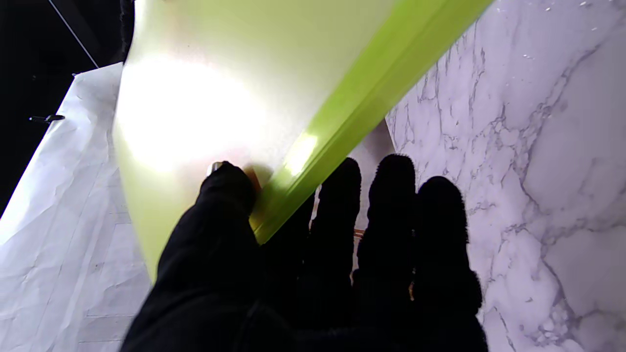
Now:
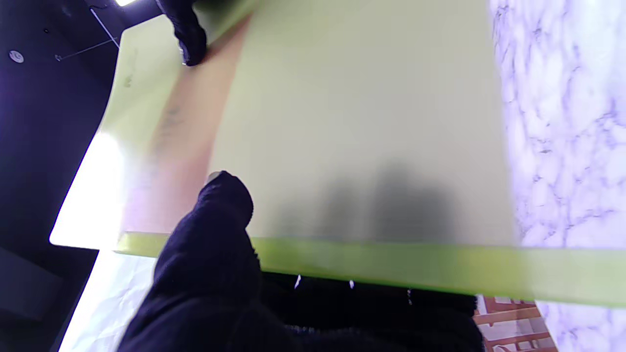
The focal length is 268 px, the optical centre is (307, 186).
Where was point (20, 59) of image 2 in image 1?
out of view
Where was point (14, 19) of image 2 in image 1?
out of view
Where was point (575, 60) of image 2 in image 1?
[481, 66]
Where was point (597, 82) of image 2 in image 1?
[494, 88]
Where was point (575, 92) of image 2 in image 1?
[478, 95]
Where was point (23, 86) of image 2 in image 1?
out of view
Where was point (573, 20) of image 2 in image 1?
[483, 26]
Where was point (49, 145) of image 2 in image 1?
out of view
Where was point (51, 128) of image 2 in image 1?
out of view
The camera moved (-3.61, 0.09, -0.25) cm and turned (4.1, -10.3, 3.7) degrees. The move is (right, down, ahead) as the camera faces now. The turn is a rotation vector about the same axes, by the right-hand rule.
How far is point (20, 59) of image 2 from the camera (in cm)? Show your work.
Same point in image 1: out of view, so can't triangulate
Depth ≈ 222.4 cm
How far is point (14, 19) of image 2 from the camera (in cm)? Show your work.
Same point in image 1: out of view, so can't triangulate
Depth ≈ 219.3 cm
